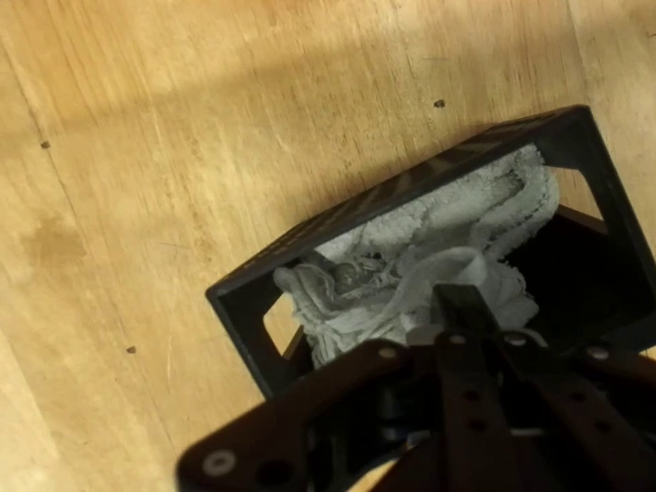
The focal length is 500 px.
- farther from lens, the point at (x=518, y=427) or the point at (x=244, y=242): The point at (x=244, y=242).
- farther from camera (the point at (x=579, y=20) vs the point at (x=76, y=223)): The point at (x=76, y=223).
- the point at (x=215, y=254) depth value: 12.3 in.
